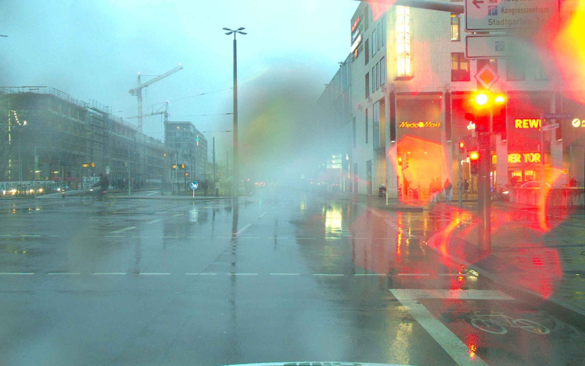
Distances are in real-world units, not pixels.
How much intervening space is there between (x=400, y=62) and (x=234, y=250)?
538 centimetres

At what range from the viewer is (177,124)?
38774 mm

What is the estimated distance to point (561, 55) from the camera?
412 inches

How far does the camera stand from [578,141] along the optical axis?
160 ft

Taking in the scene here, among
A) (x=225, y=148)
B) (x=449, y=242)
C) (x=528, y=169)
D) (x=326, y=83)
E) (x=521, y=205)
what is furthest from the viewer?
(x=326, y=83)

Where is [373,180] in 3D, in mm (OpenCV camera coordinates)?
(7967, 43, 51658)

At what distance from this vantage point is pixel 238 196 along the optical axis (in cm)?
4540

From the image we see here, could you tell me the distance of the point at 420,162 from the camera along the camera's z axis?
169 ft

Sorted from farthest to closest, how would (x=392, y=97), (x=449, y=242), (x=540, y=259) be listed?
1. (x=392, y=97)
2. (x=449, y=242)
3. (x=540, y=259)

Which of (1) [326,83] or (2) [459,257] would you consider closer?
(2) [459,257]

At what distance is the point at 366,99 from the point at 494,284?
157 feet

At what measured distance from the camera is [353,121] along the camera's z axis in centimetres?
6213

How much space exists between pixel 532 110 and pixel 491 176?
10.2 meters

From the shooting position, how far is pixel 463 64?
35.4 ft

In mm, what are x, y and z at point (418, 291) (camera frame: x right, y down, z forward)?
(1695, 1475, 6868)

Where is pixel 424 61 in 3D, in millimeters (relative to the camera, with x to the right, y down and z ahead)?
(2840, -2513, 10978)

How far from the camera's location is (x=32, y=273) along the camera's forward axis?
309 inches

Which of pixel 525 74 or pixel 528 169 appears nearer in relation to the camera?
pixel 525 74

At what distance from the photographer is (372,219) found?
51342 millimetres

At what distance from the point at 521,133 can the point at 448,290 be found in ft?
153

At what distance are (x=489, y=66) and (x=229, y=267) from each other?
690cm

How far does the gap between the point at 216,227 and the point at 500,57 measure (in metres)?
31.4

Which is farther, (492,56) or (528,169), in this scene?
(528,169)
